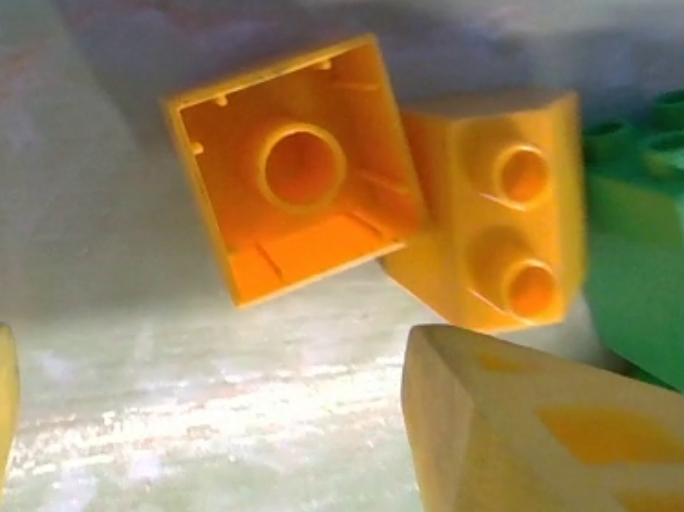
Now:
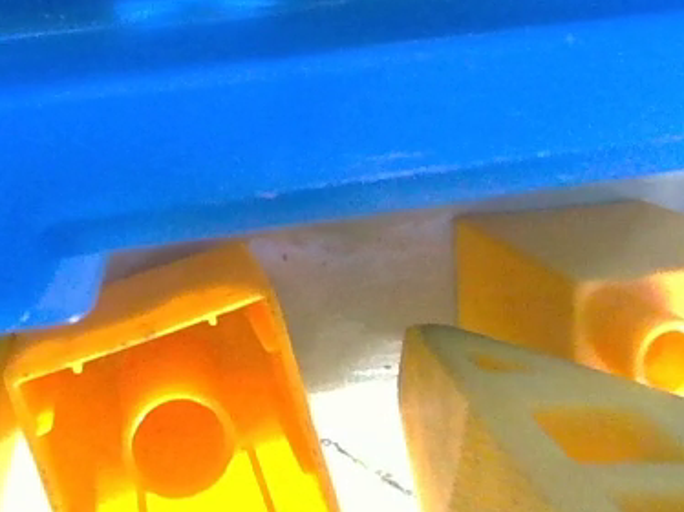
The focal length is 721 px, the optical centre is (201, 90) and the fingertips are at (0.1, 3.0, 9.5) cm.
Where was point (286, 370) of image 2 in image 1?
[386, 103]
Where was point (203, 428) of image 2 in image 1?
[316, 160]
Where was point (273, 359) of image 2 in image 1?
[375, 96]
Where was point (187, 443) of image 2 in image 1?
[302, 172]
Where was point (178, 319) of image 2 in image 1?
[300, 60]
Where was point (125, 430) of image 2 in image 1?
[259, 155]
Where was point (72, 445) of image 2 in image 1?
[216, 169]
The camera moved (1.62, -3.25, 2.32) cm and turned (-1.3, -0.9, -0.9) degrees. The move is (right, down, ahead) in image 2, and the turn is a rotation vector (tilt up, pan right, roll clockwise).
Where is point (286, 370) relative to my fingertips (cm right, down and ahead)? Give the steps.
In image 1: (386, 103)
Lens distortion: small
Without the rotation = (386, 103) rotated by (1.3, 0.9, 0.9) degrees = (398, 90)
Parallax in y = 90 − 370 = -280 px
Pixels from centre = 90 − 90 = 0 px
Depth = (focal length × move down − pixels from centre × move ahead) / parallax = (721 × (-3.25) − 0 × 2.32) / (-280) = (-2343.25 − 0) / (-280) = -2343.25 / (-280) = 8.4 cm
Right of the camera = (x − centre x) × depth / focal length = (286 − 201) × 8.4 / 721 = 1.0 cm
Down from the camera = (y − centre y) × depth / focal length = (370 − 90) × 8.4 / 721 = 3.3 cm
Offset = (right, down, depth) − fingertips = (1.0, 3.3, 8.4) − (0.1, 3.0, 9.5) = (0.9, 0.3, -1.1) cm
Between the fingers? yes
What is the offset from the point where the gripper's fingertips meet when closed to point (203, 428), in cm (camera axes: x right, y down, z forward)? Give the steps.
In image 1: (316, 160)
Lens distortion: small
Without the rotation = (316, 160) rotated by (1.3, 0.9, 0.9) degrees = (326, 146)
Parallax in y = 146 − 428 = -282 px
Pixels from centre = 146 − 90 = 56 px
Depth = (focal length × move down − pixels from centre × move ahead) / parallax = (721 × (-3.25) − 56 × 2.32) / (-282) = (-2343.25 − 129.92) / (-282) = -2473.17 / (-282) = 8.8 cm
Right of the camera = (x − centre x) × depth / focal length = (203 − 201) × 8.8 / 721 = 0.0 cm
Down from the camera = (y − centre y) × depth / focal length = (428 − 90) × 8.8 / 721 = 4.1 cm
Offset = (right, down, depth) − fingertips = (0.0, 4.1, 8.8) − (0.1, 3.0, 9.5) = (-0.1, 1.1, -0.7) cm
Between the fingers? yes
